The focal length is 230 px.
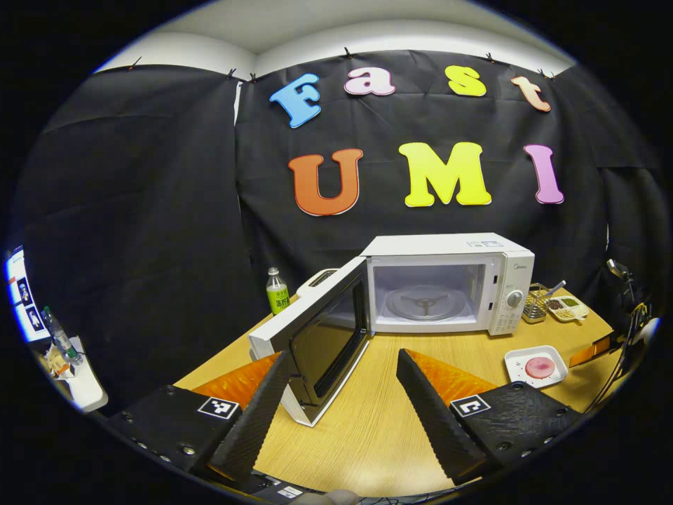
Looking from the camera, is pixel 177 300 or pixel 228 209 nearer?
pixel 177 300

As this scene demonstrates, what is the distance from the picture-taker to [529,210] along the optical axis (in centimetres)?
61.0

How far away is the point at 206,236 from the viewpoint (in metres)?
0.780

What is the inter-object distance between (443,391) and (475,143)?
92.9 centimetres

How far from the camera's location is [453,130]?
662mm

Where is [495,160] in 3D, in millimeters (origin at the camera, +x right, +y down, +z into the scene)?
(607, -407, 634)

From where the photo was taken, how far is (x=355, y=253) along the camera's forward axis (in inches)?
33.63

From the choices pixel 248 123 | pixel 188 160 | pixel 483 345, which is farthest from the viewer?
pixel 248 123

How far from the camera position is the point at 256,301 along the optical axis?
958 millimetres

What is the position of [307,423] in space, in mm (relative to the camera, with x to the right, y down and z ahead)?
(-53, 314, 260)

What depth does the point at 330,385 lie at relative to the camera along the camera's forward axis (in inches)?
12.59

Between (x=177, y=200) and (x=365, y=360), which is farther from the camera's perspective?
(x=177, y=200)

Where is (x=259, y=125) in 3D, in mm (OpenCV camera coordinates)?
(-361, -656, 824)

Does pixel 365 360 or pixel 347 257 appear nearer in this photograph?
pixel 365 360

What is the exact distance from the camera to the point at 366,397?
12.92 inches

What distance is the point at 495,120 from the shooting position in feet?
1.907

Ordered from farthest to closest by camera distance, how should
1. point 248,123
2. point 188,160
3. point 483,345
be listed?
point 248,123
point 188,160
point 483,345

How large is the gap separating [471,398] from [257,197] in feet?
3.132

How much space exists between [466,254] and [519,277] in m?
0.142

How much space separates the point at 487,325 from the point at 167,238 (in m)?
1.063

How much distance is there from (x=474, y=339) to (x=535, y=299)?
21.5cm

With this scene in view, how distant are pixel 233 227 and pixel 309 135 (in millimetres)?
539

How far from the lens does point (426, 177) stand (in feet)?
2.432
